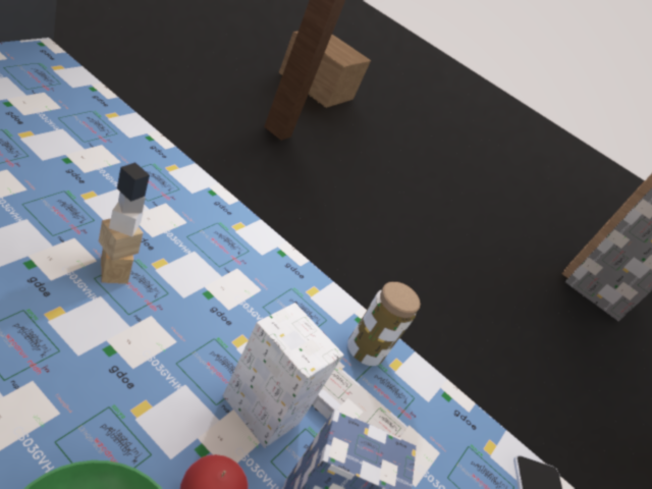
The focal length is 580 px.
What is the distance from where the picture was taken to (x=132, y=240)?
2.647 feet

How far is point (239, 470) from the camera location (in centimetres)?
64.4

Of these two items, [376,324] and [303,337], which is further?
[376,324]

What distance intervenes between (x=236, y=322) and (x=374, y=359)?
0.714 feet

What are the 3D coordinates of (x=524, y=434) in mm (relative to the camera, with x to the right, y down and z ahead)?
(737, 708, 2213)

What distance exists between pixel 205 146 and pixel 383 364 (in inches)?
82.76

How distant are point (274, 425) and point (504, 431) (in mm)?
407

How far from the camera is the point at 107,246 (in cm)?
80.5

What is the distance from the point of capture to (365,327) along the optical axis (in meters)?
0.88

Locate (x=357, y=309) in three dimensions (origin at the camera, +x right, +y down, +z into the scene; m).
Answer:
(0.053, 0.111, 1.001)

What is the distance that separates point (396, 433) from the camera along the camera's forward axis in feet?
2.65

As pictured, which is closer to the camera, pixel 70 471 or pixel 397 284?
pixel 70 471

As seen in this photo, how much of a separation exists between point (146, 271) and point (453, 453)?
0.53m

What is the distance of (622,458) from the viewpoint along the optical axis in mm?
2317

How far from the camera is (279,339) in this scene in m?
0.67

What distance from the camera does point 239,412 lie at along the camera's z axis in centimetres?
75.9
